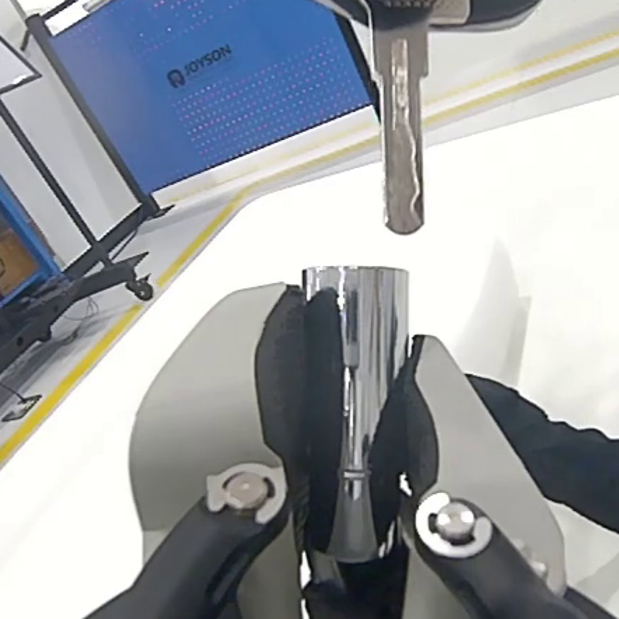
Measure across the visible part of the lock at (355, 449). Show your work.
Real span ≈ 4.9 cm
Edge pixels: (355, 266), (355, 563)
Span in the image = 563 - 266 = 297 px
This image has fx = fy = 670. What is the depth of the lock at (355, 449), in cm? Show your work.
Depth = focal length * real span / span in the image = 670 * 4.9 / 297 = 11.1 cm
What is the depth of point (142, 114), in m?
3.48
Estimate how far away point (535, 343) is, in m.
0.33
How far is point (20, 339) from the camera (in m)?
2.43
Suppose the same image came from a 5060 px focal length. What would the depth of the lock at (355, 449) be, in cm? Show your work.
Depth = focal length * real span / span in the image = 5060 * 4.9 / 297 = 83.5 cm
